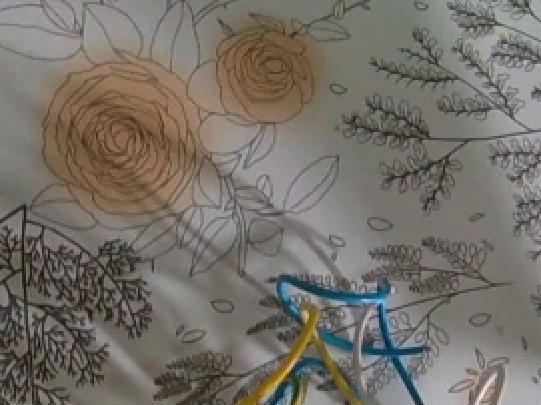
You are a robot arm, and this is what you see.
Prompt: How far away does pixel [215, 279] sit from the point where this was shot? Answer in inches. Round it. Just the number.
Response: 7

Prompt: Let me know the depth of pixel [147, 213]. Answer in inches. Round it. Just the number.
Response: 7

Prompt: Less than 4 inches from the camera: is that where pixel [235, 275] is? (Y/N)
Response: N.

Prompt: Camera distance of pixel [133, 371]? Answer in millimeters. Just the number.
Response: 175

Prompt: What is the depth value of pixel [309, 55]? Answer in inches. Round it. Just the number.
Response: 8

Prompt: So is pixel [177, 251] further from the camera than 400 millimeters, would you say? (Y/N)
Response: N.

